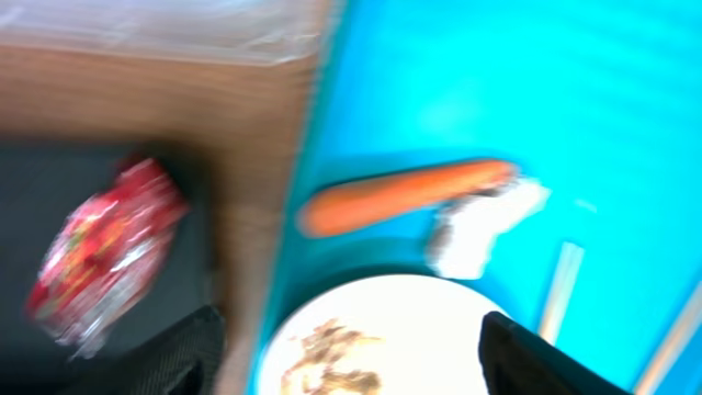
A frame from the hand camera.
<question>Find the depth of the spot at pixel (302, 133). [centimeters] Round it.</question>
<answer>23 centimeters</answer>
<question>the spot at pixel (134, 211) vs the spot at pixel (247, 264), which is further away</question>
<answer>The spot at pixel (247, 264)</answer>
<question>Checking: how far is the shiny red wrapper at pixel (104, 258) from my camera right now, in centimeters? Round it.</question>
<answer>21 centimeters</answer>
